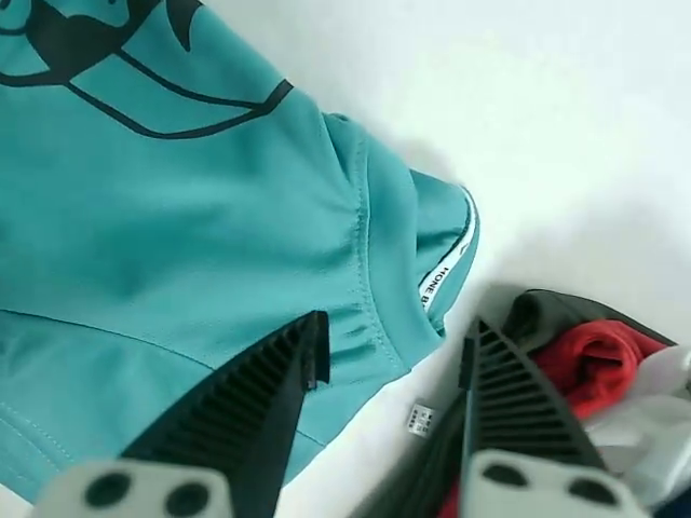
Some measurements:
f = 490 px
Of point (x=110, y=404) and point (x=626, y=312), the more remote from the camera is point (x=626, y=312).
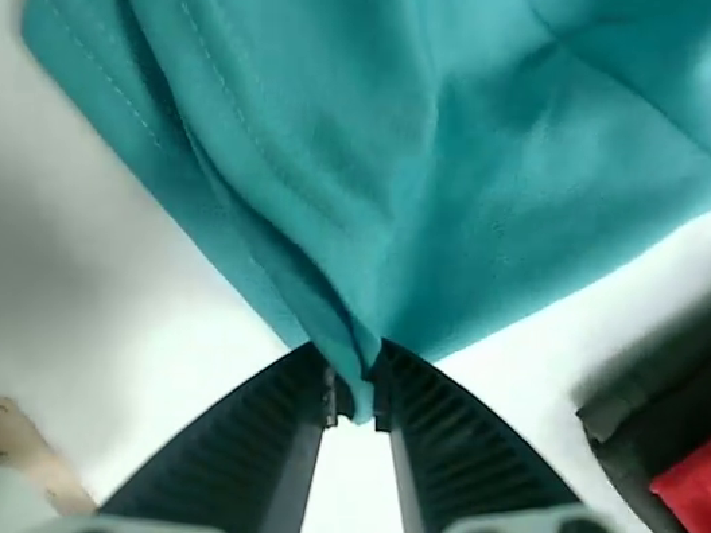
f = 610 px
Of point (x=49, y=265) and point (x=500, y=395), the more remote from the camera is point (x=500, y=395).
